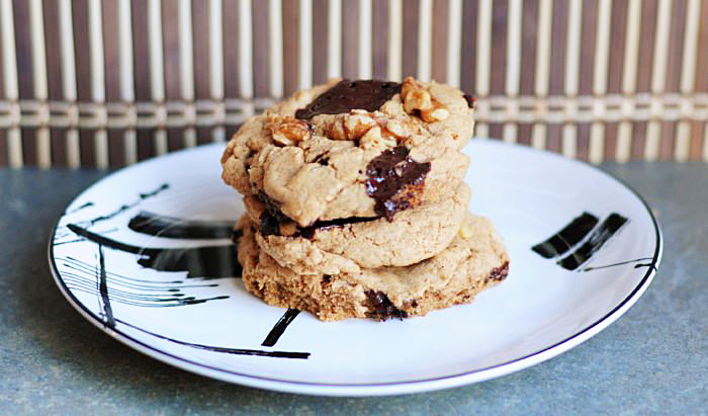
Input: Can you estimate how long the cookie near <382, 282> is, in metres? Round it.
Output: 0.08 metres.
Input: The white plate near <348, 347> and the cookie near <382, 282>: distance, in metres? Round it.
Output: 0.03 metres.
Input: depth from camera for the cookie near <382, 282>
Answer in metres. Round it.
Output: 0.40 metres.
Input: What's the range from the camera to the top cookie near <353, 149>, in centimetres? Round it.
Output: 39 centimetres.
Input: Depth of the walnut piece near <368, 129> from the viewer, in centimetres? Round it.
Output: 39 centimetres.
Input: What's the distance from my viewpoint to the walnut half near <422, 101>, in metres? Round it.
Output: 0.41 metres.
